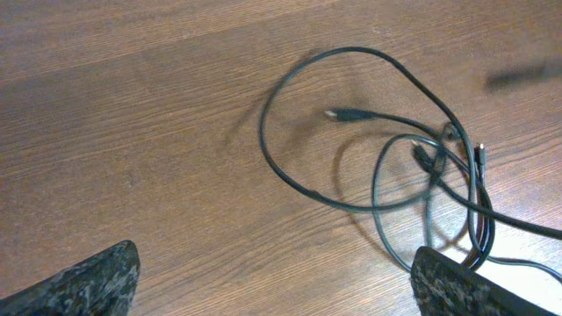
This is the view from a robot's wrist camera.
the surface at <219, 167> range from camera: 314mm
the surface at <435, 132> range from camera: 354mm
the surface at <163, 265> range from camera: 290mm
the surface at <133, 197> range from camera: 298mm
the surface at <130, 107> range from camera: 314mm
